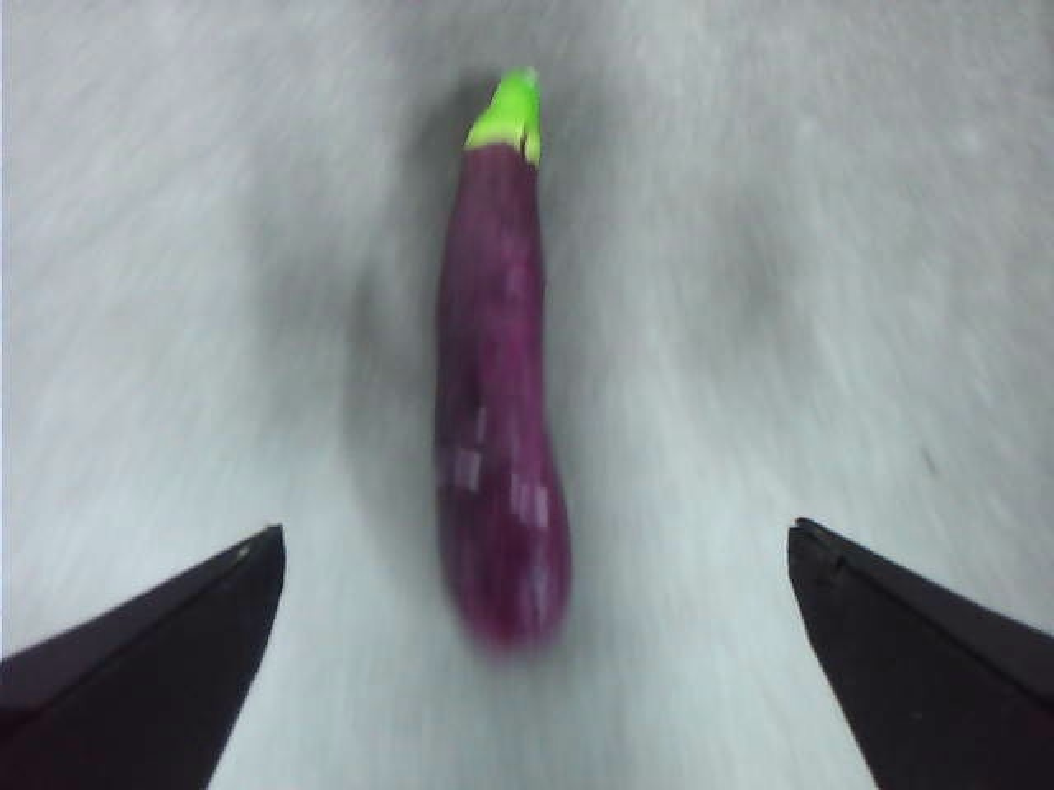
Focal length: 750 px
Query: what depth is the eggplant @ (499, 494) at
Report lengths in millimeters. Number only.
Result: 206
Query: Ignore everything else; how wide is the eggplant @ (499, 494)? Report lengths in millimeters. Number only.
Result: 31
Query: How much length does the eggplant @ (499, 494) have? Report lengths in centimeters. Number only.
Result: 16.0
